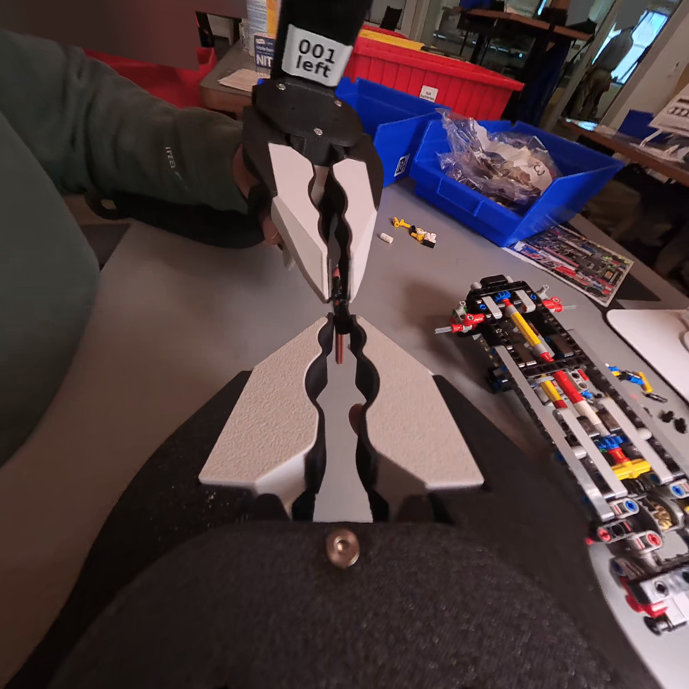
**Question:** What's the depth to the surface at [103, 678]?
**Answer:** ~3.7 cm

**Question:** Of the two, the surface at [623, 288] and the surface at [501, 34], which one is farther back?
**Answer:** the surface at [501, 34]

**Question:** What is the depth value of the surface at [460, 117]?
**Answer:** ~46.7 cm

**Question:** What's nearer the camera in this picture, the surface at [590, 357] or the surface at [665, 581]?
**Answer:** the surface at [665, 581]

